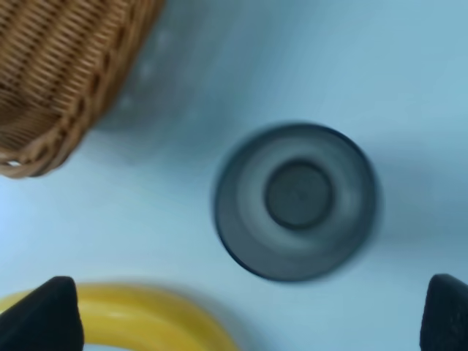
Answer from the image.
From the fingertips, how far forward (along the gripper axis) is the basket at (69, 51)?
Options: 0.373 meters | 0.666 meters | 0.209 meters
0.209 meters

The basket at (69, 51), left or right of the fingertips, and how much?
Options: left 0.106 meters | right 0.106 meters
left 0.106 meters

